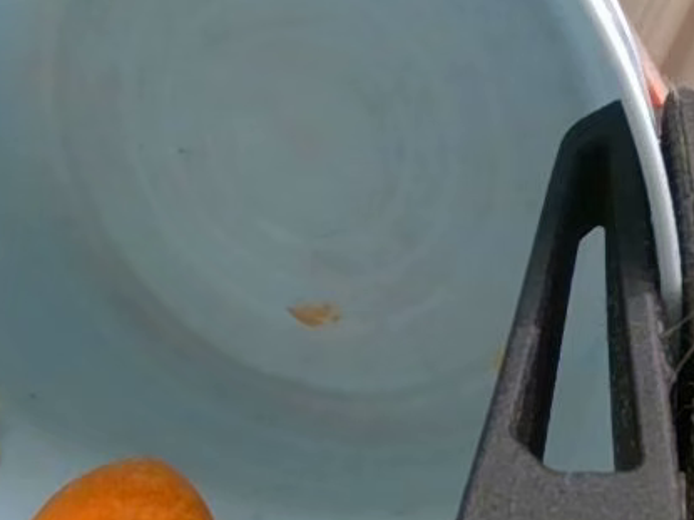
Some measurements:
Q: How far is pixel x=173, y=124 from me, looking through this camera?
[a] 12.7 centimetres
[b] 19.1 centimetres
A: b
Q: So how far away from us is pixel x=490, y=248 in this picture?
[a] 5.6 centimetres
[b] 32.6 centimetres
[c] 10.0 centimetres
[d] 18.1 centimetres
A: d
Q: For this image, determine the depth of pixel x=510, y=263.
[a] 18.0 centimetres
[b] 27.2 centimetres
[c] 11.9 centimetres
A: a
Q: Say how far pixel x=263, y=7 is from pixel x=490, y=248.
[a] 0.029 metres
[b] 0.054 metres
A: b
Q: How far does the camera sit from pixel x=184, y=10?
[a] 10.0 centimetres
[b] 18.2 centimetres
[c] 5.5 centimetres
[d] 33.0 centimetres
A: b
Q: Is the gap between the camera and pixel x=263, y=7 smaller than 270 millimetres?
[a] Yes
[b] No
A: a
